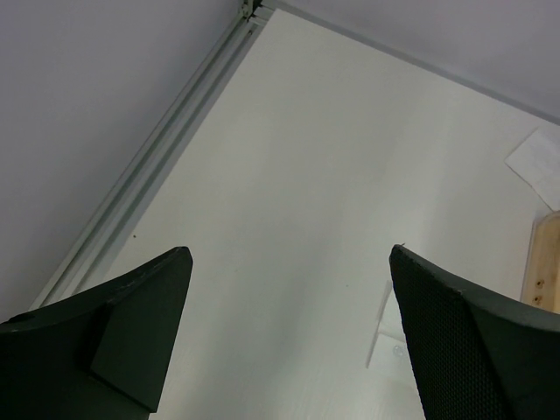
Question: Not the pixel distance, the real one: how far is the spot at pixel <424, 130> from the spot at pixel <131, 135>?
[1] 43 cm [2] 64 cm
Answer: [1] 43 cm

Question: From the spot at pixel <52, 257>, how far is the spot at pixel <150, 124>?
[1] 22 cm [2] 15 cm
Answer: [1] 22 cm

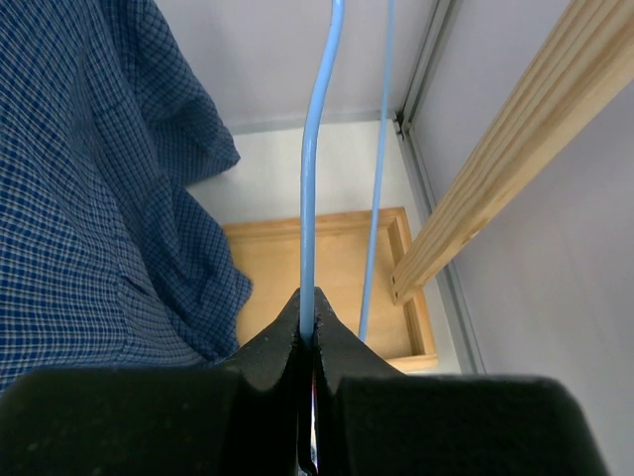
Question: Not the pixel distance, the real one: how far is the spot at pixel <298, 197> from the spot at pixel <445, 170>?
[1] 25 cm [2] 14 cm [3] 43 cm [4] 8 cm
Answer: [1] 25 cm

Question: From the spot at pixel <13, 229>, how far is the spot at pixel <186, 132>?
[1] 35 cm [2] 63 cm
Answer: [1] 35 cm

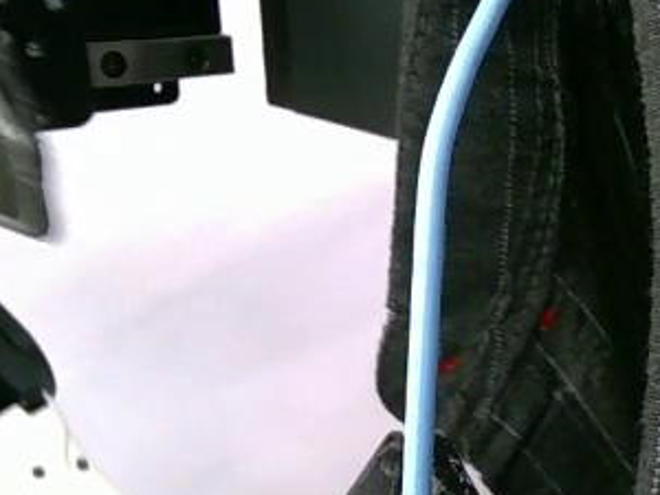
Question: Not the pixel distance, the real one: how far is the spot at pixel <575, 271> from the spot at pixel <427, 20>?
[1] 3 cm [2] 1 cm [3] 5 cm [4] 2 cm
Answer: [3] 5 cm

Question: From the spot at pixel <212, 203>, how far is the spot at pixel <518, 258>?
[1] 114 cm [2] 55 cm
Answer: [2] 55 cm

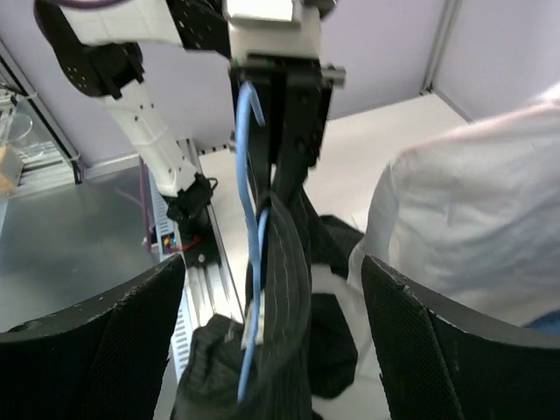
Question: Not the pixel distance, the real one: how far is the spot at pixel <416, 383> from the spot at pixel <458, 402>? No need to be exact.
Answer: 2 cm

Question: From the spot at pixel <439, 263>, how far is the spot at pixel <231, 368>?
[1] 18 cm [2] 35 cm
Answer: [2] 35 cm

